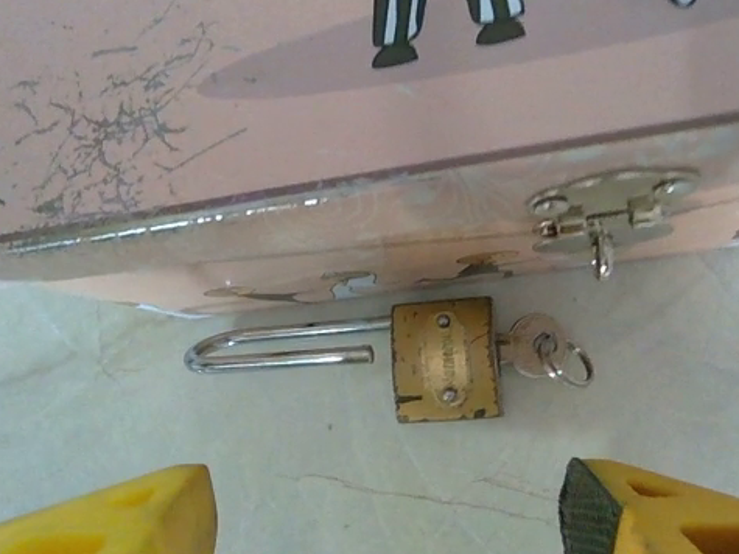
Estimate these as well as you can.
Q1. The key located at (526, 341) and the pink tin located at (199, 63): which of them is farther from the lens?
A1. The key.

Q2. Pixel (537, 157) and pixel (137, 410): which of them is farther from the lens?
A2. Pixel (137, 410).

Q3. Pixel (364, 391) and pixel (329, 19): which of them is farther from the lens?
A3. Pixel (364, 391).

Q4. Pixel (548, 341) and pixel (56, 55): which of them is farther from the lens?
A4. Pixel (548, 341).

